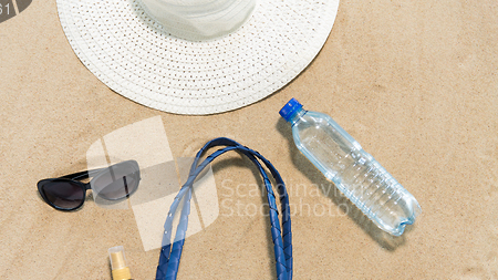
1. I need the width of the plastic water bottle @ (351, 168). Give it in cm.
Something like 6.3 cm.
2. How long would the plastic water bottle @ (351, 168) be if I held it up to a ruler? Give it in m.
Somewhere around 0.245 m.
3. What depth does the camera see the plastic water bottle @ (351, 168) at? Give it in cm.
The depth is 72.5 cm.
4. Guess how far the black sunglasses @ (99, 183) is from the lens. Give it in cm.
It's about 71.3 cm away.
